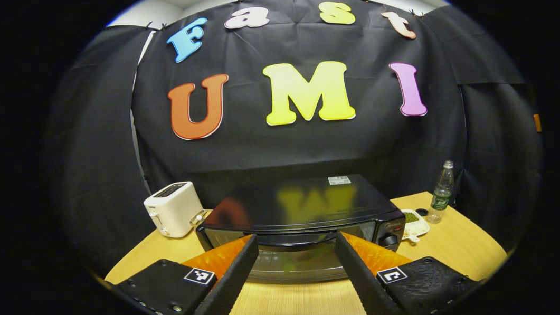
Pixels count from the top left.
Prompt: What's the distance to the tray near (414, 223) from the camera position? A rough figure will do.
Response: 31 cm

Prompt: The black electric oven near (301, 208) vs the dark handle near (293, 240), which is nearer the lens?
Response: the dark handle

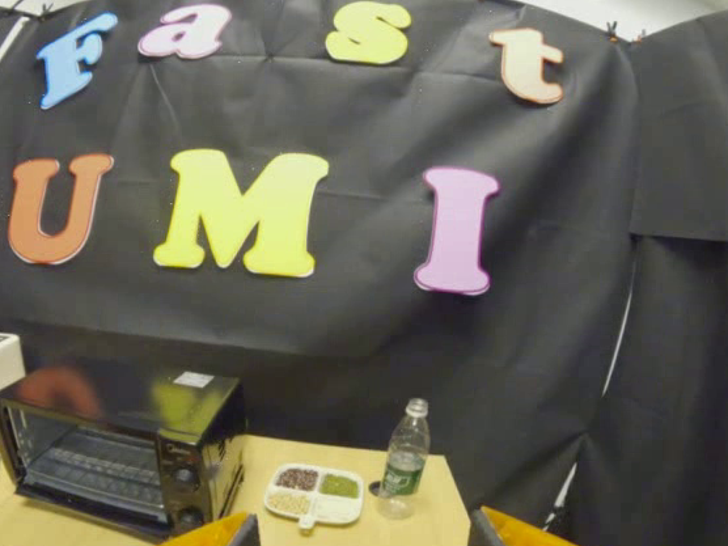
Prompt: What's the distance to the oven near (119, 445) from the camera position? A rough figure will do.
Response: 55 cm

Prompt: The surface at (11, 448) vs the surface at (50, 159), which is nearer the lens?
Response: the surface at (11, 448)

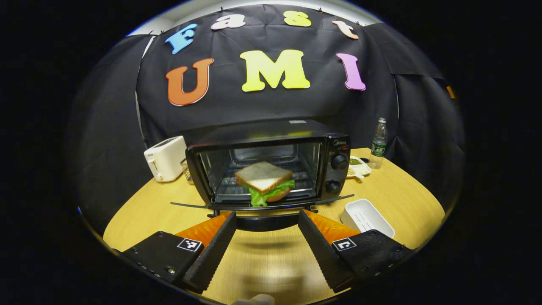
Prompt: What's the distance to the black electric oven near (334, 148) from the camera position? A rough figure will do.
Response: 22 cm

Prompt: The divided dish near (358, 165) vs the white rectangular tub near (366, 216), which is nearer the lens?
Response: the white rectangular tub

